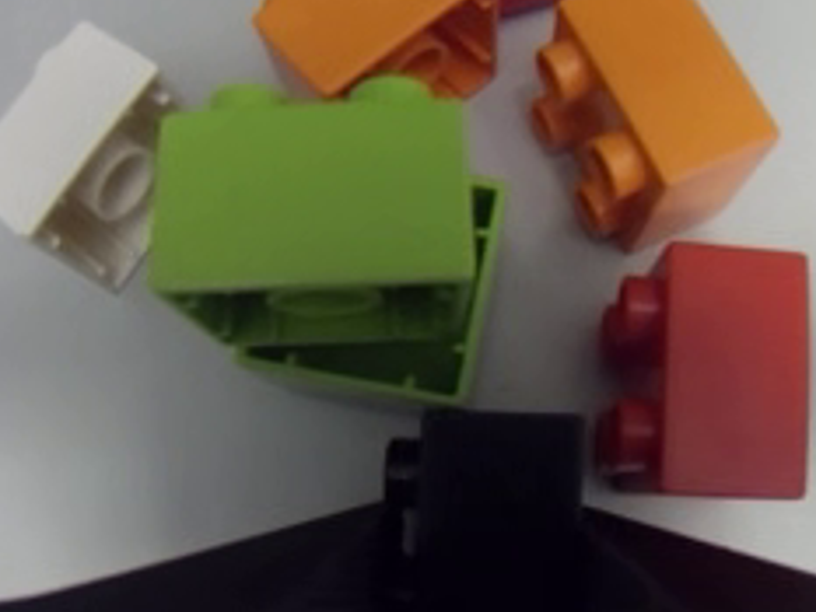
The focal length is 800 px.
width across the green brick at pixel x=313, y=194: 0.030 m
